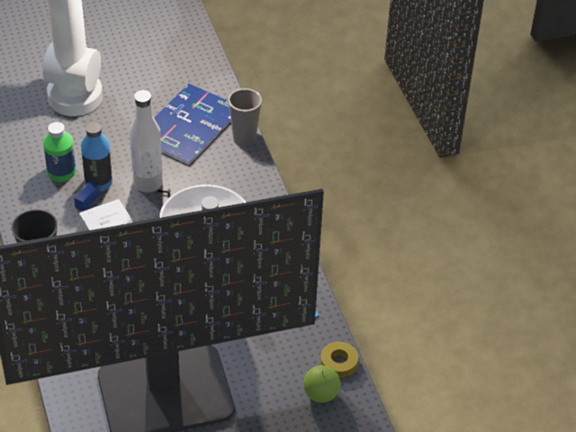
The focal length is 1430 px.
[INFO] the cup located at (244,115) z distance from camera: 2.88 meters
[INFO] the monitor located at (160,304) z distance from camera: 2.34 meters
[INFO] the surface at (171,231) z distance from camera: 2.22 meters
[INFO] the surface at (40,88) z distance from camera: 3.06 meters
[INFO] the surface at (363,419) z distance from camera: 2.50 meters
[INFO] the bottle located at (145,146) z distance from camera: 2.77 meters
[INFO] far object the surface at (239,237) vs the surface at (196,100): the surface at (196,100)
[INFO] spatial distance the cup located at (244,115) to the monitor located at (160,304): 0.66 meters
